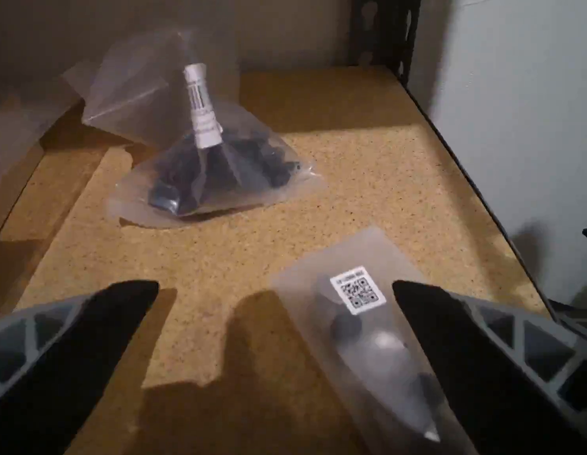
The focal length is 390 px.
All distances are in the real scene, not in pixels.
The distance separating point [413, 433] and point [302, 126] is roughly 17.0 cm.
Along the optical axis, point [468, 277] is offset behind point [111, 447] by 4.2 cm.
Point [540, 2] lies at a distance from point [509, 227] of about 29.2 cm.
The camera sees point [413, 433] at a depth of 11.1 cm.
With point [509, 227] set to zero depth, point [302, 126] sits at -26.4 cm.
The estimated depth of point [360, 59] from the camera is 28.8 cm.
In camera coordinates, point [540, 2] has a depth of 27.6 cm.
